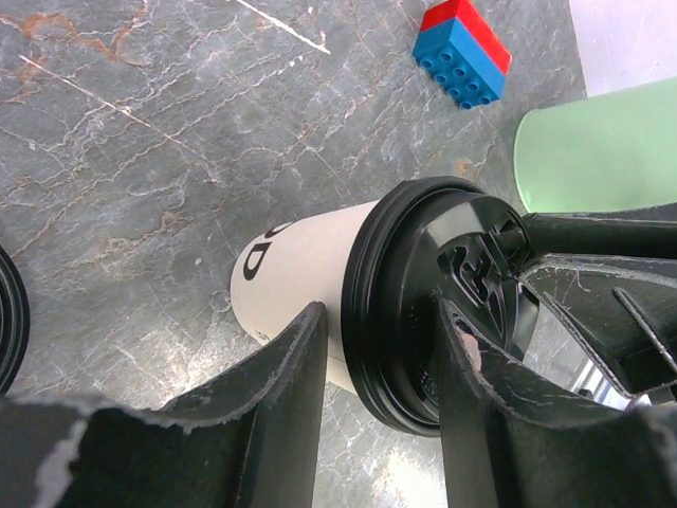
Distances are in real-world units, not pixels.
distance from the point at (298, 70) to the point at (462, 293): 16.2cm.
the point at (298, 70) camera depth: 24.9cm.
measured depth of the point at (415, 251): 13.3cm.
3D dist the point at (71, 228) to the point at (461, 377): 16.3cm.
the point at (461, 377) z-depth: 8.7cm.
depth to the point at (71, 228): 18.6cm.
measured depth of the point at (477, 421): 7.2cm.
